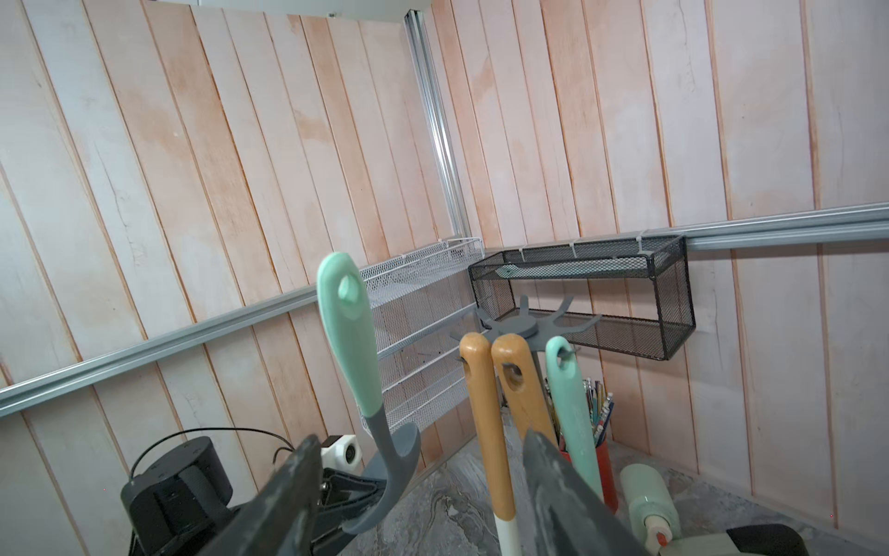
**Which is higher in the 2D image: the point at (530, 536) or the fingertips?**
the fingertips

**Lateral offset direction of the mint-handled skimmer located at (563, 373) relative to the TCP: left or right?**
right

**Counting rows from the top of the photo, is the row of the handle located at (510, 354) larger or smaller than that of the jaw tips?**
smaller

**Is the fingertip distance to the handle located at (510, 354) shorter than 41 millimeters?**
no

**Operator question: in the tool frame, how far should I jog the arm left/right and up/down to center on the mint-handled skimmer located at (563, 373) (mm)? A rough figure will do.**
right: 80 millimeters, down: 44 millimeters

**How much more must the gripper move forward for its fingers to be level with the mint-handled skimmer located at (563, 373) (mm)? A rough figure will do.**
78 millimeters

